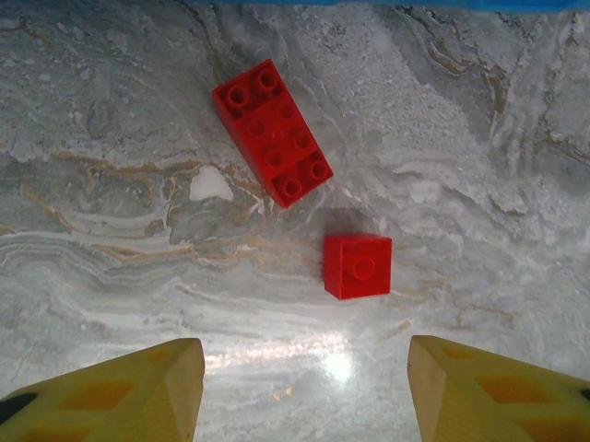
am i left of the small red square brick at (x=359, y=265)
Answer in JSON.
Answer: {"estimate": true}
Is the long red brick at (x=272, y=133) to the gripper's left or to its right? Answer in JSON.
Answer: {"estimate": "left"}
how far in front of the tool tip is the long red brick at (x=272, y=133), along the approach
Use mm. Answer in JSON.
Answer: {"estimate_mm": 103}
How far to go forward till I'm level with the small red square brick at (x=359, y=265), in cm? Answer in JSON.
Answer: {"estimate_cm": 9.5}
